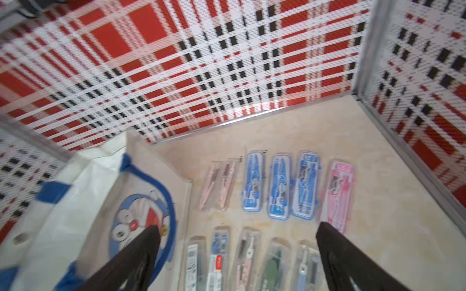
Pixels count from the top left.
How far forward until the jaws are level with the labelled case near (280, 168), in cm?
The labelled case near (280, 168): 30.2 cm.

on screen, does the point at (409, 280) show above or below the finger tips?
In the picture, the point at (409, 280) is below the finger tips.

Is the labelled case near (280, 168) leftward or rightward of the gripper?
The answer is right.

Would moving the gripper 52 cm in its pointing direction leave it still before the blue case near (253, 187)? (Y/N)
N.

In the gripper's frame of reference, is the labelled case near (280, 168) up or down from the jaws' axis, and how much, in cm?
Go 16.0 cm down.

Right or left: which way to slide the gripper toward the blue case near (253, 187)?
From what I can see, right.

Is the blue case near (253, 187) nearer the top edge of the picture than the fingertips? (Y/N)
Y.

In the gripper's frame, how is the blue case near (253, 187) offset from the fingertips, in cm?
Move the gripper 5.2 cm right, 19.9 cm down and 27.5 cm forward.

